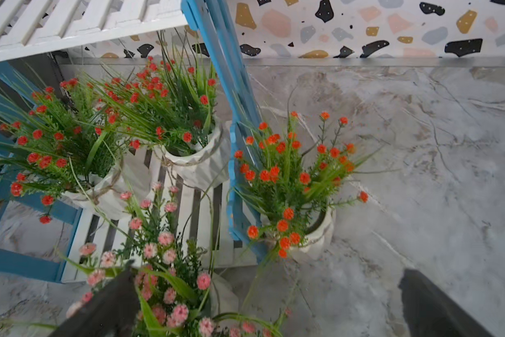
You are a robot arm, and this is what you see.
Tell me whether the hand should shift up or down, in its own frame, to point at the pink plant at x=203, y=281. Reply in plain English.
To aim directly at the pink plant at x=203, y=281, the end effector must shift, in its own frame, down.
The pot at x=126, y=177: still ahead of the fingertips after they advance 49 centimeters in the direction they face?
no
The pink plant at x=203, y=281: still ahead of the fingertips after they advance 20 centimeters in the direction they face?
no
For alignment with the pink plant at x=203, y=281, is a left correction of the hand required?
yes
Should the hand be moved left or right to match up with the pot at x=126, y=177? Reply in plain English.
For alignment with the pot at x=126, y=177, the direction of travel is left.
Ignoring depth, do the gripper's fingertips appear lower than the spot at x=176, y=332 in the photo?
No.
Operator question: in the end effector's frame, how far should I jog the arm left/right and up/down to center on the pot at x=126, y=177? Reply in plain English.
The sideways and vertical offset from the gripper's axis to the pot at x=126, y=177 is 19.7 centimeters to the left and 13.4 centimeters down.
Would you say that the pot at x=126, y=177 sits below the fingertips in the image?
No.
